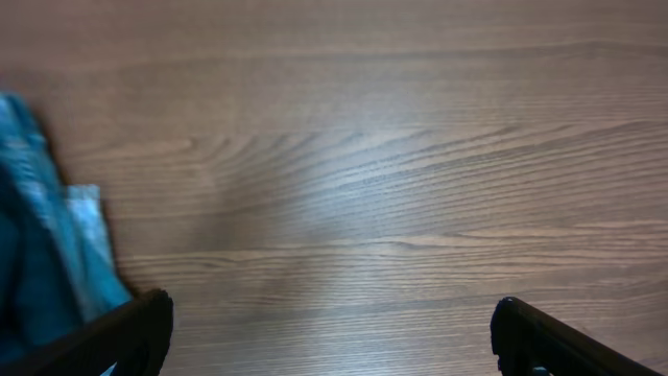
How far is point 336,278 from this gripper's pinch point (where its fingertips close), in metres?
0.284

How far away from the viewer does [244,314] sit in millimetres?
361

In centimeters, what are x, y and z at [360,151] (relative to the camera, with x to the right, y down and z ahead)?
(2.9, -4.1, 38.0)

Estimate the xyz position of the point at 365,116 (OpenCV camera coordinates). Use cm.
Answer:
(3.5, -8.2, 38.2)

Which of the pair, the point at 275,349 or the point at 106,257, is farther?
the point at 275,349

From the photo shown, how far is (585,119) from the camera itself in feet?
1.331

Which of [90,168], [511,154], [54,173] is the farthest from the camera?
[511,154]

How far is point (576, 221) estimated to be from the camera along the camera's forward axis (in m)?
0.399

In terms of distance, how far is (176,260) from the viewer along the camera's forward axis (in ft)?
1.173

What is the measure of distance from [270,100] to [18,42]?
26.9 cm

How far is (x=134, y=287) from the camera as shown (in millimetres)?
352

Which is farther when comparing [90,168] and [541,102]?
[541,102]

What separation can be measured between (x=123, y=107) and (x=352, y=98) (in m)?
0.247

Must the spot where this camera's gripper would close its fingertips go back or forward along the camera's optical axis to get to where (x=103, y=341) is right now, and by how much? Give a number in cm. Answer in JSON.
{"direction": "back", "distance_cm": 2.8}

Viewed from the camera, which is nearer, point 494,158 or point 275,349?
point 275,349

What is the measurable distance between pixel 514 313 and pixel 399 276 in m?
0.302

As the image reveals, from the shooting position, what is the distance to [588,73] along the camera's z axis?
409 millimetres

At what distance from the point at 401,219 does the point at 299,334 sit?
0.550 feet

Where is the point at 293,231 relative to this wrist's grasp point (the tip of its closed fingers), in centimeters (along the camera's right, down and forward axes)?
(-4.4, 1.2, 27.4)

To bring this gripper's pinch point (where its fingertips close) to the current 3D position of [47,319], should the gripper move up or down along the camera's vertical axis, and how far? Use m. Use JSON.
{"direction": "down", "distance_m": 0.066}

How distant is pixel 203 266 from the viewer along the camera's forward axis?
14.16 inches

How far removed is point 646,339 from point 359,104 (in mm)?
440

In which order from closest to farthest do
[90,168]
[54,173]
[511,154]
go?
[54,173] → [90,168] → [511,154]

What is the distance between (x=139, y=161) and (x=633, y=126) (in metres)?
0.578

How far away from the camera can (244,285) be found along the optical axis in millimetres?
363

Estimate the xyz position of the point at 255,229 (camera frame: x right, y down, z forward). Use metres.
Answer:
(-0.086, 0.043, 0.366)

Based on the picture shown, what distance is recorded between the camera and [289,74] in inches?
14.84
